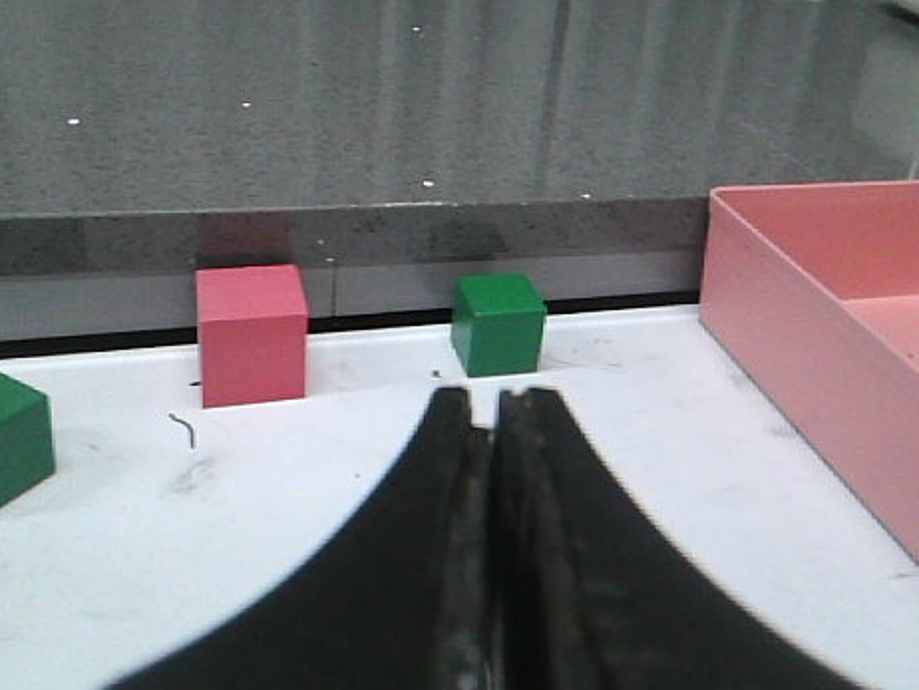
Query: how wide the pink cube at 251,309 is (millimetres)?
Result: roughly 58 millimetres
